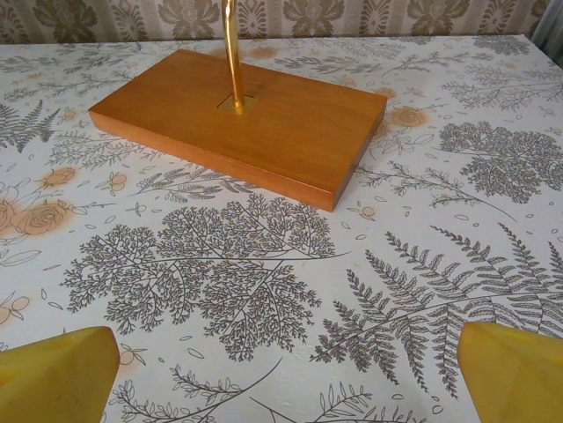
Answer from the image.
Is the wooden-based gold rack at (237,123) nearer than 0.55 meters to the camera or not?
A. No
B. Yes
B.
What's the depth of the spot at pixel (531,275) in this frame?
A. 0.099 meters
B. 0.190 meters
B.
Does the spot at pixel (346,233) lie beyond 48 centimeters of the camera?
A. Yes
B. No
B.
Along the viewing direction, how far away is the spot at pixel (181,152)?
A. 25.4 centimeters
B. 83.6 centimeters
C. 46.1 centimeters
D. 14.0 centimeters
A.
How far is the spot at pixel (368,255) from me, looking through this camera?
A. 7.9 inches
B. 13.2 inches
A.
